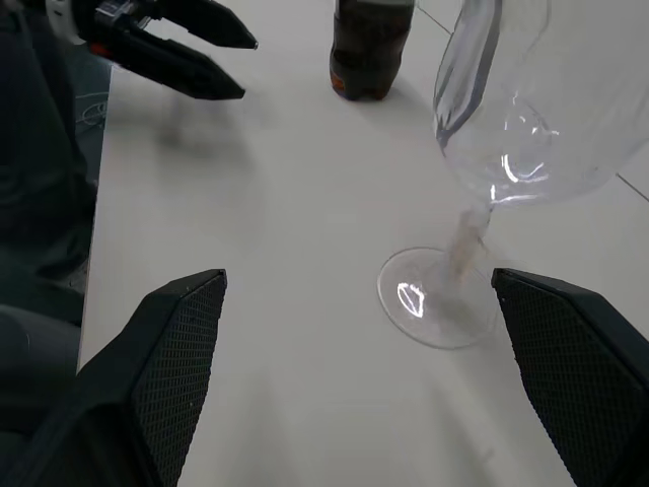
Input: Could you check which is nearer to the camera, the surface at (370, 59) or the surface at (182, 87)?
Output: surface at (182, 87)
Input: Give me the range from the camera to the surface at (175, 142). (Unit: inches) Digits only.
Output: 11.6
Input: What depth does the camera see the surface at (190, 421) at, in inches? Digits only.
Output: 3.0
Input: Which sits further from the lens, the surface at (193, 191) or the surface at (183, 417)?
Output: surface at (193, 191)
